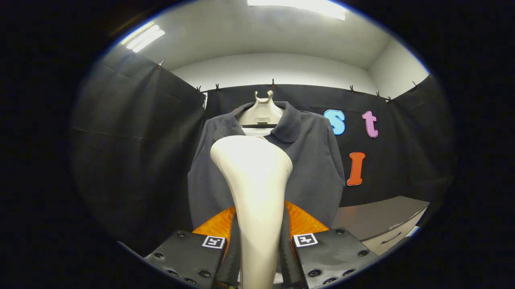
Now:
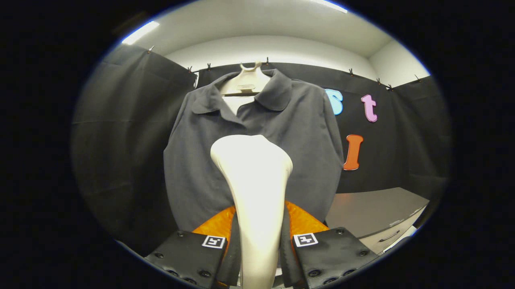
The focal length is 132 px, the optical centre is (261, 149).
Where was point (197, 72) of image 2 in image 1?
[205, 92]
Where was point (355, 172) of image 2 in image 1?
[358, 187]
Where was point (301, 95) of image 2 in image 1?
[309, 127]
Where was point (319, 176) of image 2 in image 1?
[325, 194]
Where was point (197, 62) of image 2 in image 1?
[205, 82]
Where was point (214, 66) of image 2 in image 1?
[222, 87]
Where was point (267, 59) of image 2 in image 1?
[272, 81]
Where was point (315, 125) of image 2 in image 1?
[321, 152]
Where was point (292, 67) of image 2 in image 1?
[297, 88]
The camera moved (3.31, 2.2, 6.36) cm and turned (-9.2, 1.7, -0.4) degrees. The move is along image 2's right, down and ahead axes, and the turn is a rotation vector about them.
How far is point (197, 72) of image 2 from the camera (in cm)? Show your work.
Same point in image 1: (205, 92)
Lens distortion: too large to triangulate
Depth by eye ≈ 115.8 cm
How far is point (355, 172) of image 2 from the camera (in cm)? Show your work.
Same point in image 1: (358, 187)
Lens distortion: too large to triangulate
Depth by eye ≈ 97.8 cm
